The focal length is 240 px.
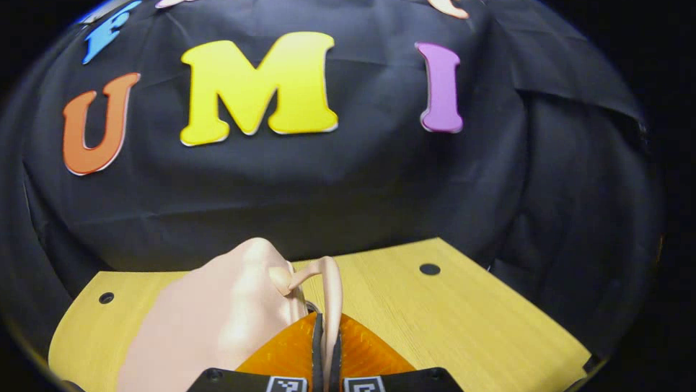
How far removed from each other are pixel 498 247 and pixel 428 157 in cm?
54.1

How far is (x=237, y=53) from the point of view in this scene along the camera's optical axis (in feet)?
1.12

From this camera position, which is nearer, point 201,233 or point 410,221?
point 201,233

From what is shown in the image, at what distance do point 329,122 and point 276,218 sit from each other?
9.97 inches

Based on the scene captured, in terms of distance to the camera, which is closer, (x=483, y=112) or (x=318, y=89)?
(x=318, y=89)

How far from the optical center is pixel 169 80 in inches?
12.20

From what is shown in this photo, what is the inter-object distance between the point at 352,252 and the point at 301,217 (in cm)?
16.8

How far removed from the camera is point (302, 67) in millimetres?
392

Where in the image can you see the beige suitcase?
[210, 323]

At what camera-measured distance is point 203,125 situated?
367mm

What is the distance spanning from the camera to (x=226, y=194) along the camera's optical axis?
0.42 meters

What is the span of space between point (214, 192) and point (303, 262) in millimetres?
274

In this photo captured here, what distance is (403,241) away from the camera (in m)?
0.59

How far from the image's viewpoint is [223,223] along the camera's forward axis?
433 mm

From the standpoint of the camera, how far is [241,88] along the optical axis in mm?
369

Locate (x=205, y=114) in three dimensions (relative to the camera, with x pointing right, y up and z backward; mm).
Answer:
(-276, 192, -362)

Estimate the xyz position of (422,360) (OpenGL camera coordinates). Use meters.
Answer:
(0.121, -0.278, -0.249)

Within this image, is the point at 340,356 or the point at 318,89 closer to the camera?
the point at 340,356
